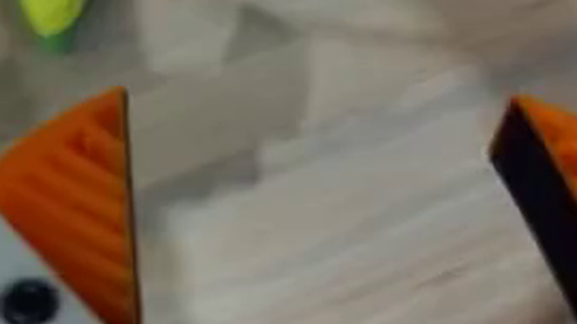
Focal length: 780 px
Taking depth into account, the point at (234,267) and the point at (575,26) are 23 centimeters apart.
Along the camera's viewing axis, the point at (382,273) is 43 centimeters out.
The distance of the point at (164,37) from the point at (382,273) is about 17 centimeters.
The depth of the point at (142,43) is 36 centimeters.
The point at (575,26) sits 46 centimeters from the camera.
